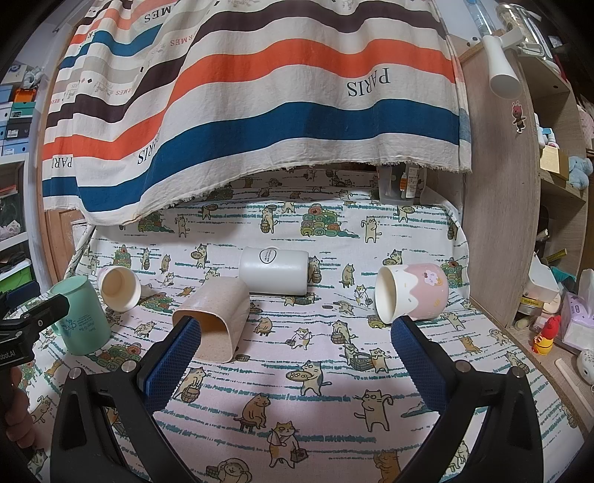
Prompt: Between the striped cloth at (x=174, y=101) and the image centre, which has the larger pixel x-coordinate, the centre or the object?
A. the object B. the centre
Response: B.

Prompt: Which edge of the photo, right or left, is the striped cloth at (x=174, y=101) nearer to?
A. left B. right
Response: A.

Prompt: Would a stick that only spans the distance from the camera to the white cup at (x=269, y=270) be long enough to touch the beige cup at (x=219, y=304) from the camera?
A. no B. yes
Response: B.

